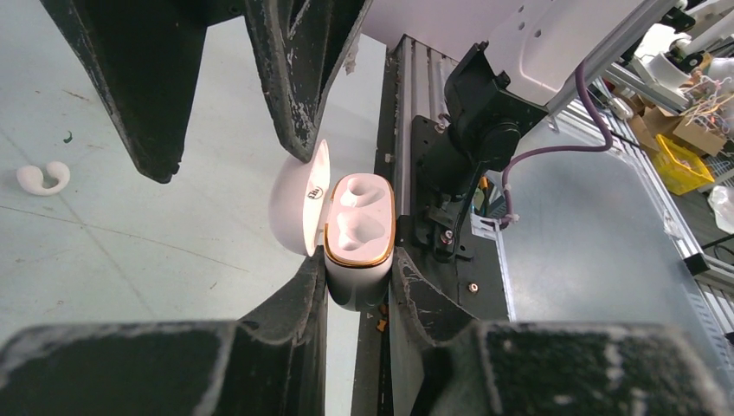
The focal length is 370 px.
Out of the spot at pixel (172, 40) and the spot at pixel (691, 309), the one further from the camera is the spot at pixel (691, 309).
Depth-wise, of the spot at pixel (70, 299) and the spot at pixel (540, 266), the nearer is the spot at pixel (70, 299).
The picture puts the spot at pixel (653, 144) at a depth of 284.8 centimeters.
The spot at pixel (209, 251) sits 27.7 centimeters from the camera.
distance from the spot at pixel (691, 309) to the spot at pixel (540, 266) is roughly 28.0 centimeters
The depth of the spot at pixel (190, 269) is 26.4 centimeters.
